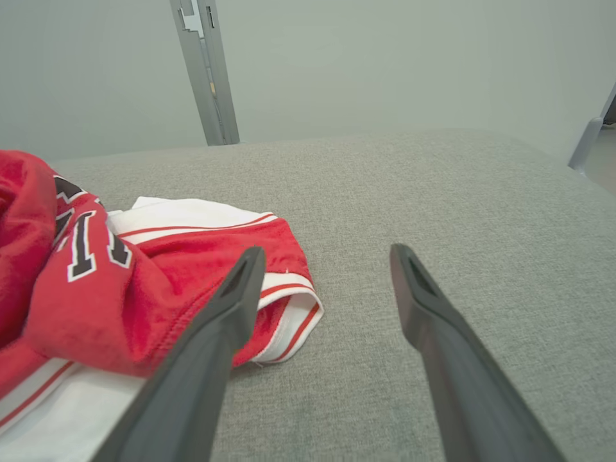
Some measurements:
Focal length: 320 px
farther from camera: the surface at (226, 215) or the garment near (2, 256)?
surface at (226, 215)
Could you work out the distance between the garment near (2, 256) and the surface at (615, 83)? Answer in inches.
46.8
please estimate depth for the surface at (92, 329)
Answer in inches.
5.1
